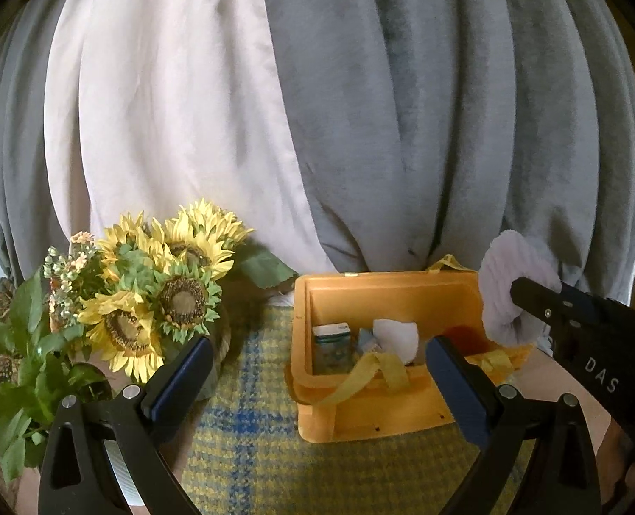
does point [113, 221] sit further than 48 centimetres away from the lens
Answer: no
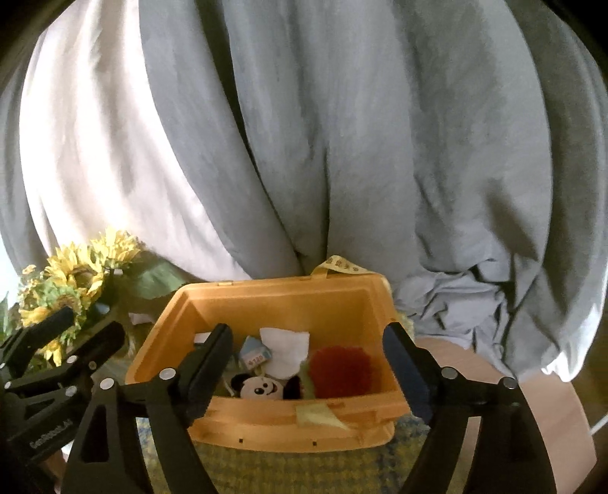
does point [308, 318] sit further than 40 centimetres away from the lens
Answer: no
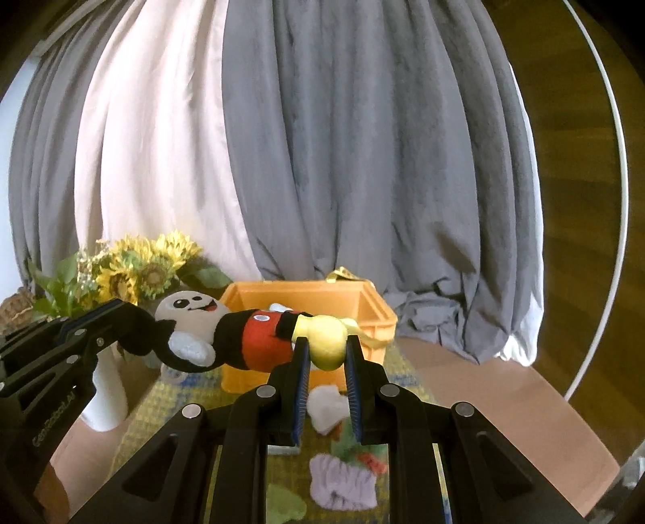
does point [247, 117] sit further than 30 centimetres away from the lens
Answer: yes
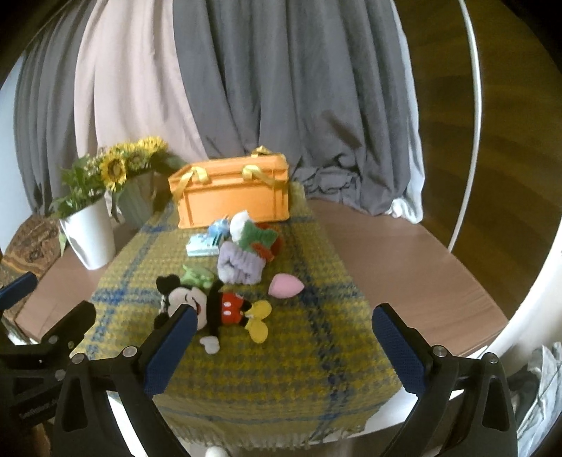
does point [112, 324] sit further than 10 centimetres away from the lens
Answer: yes
